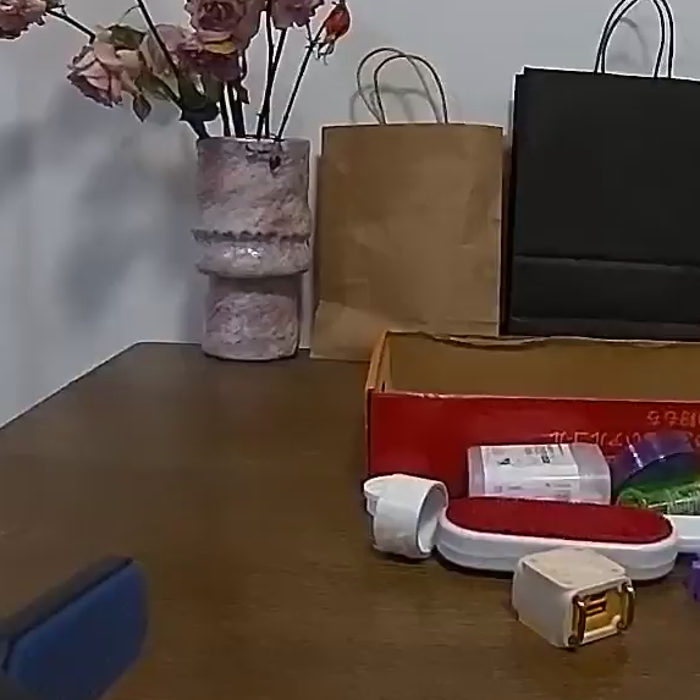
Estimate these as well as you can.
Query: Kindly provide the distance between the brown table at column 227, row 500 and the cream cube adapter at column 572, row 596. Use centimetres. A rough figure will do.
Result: Approximately 26 centimetres.
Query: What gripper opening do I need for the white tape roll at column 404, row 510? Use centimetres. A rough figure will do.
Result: Approximately 4 centimetres.
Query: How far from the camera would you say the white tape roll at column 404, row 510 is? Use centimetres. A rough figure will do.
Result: Approximately 48 centimetres.
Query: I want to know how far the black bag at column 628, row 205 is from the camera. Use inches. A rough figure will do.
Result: Approximately 37 inches.
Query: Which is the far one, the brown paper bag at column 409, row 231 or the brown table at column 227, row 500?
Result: The brown paper bag.
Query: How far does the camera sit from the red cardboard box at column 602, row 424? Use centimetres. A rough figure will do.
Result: Approximately 59 centimetres.
